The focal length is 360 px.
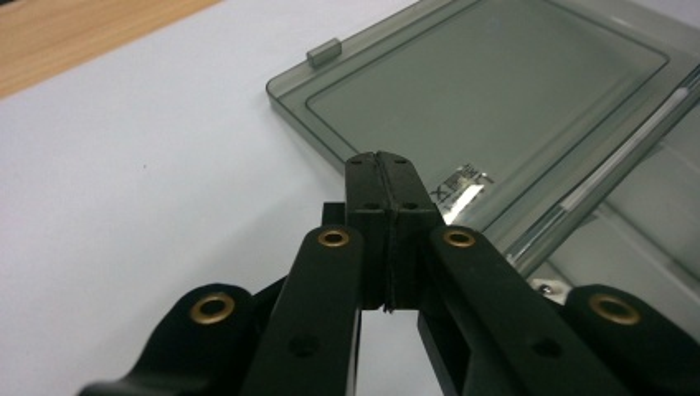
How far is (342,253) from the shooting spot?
0.073 metres

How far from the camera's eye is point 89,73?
0.188 meters

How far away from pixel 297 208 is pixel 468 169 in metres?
0.079

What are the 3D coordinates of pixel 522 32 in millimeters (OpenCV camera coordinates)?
(110, -107, 228)

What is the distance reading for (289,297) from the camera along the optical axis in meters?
0.061

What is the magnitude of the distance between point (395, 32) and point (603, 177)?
14.3 centimetres

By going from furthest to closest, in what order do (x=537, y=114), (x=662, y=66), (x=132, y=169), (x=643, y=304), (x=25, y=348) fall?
(x=662, y=66), (x=537, y=114), (x=132, y=169), (x=25, y=348), (x=643, y=304)

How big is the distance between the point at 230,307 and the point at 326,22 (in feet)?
0.660

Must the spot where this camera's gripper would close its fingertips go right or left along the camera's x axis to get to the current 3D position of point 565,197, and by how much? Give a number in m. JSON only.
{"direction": "right", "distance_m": 0.074}

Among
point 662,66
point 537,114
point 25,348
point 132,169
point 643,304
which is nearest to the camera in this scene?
point 643,304

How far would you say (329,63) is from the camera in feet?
0.651

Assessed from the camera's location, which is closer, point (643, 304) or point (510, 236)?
point (643, 304)

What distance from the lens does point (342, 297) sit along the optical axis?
0.200ft

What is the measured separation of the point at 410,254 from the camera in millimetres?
85

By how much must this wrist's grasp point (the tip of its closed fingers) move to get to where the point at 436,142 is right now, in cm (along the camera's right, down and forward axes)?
(3.5, -3.1, 7.4)

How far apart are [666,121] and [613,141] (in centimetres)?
4.5

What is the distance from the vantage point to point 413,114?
0.630 ft

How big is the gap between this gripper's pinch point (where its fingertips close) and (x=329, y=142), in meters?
0.072

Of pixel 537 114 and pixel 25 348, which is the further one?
pixel 537 114

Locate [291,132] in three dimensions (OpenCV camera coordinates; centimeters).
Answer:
(-3.0, -3.3, 18.3)

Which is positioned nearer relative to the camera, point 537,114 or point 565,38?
point 537,114

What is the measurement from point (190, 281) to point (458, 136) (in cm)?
14.6

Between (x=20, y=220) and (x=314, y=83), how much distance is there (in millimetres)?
146

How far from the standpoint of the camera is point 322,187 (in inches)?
6.72

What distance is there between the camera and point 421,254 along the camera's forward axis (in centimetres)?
8.2

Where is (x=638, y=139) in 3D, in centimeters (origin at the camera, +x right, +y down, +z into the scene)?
(11.6, -2.4, 14.4)

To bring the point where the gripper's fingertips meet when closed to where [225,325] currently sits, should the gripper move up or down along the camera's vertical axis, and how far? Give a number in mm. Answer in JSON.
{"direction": "down", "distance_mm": 19}
